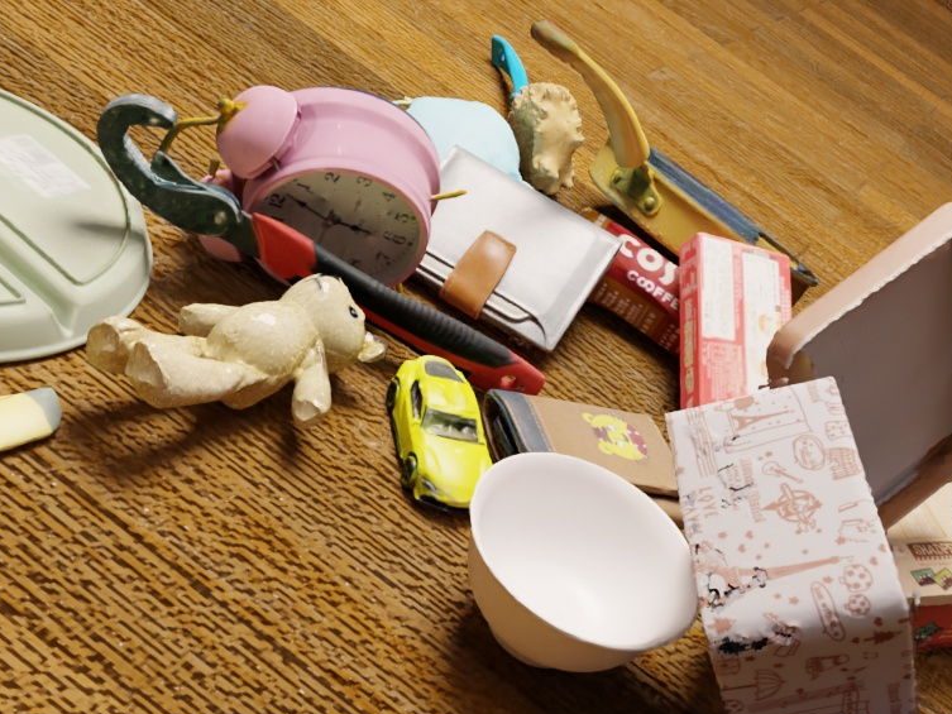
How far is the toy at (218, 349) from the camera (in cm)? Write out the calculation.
Edges: (93, 366), (363, 309)
Actual size ≈ 13.5 cm
Size in the image = √((363 - 93)² + (366 - 309)²) = 276 px
Focal length ≈ 1160 px
Depth = focal length × actual size / size in the image = 1160 × 13.5 / 276 = 56.7 cm
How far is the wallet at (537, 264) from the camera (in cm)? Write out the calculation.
Edges: (441, 165), (608, 266)
Actual size ≈ 12.6 cm
Size in the image = √((608 - 441)² + (266 - 165)²) = 195 px
Depth = focal length × actual size / size in the image = 1160 × 12.6 / 195 = 75.0 cm
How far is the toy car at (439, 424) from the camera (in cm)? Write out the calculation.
Edges: (424, 354), (458, 511)
Actual size ≈ 8.6 cm
Size in the image = √((458 - 424)² + (511 - 354)²) = 161 px
Depth = focal length × actual size / size in the image = 1160 × 8.6 / 161 = 62.0 cm
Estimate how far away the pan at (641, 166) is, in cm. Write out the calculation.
Edges: (531, 34), (801, 296)
Actual size ≈ 26.6 cm
Size in the image = √((801 - 531)² + (296 - 34)²) = 376 px
Depth = focal length × actual size / size in the image = 1160 × 26.6 / 376 = 82.1 cm
